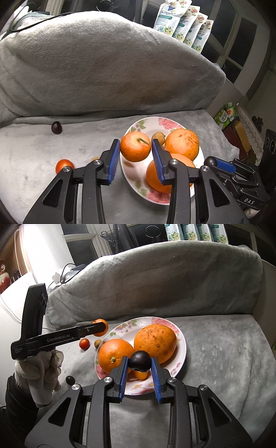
what is distance of the mandarin located at (100, 334) to the camera approx. 0.20m
Is the dark plum located at (140, 364) nearer the camera than the tiny orange fruit located at (141, 375), or is it the reverse? the dark plum
Quick one: depth of pixel (214, 272)? approx. 0.16m
how far away is pixel (155, 401) from the camera in this shot approx. 0.14m
Tell me how far into the scene pixel (195, 371) sits, measured from the camera. approx. 0.15m
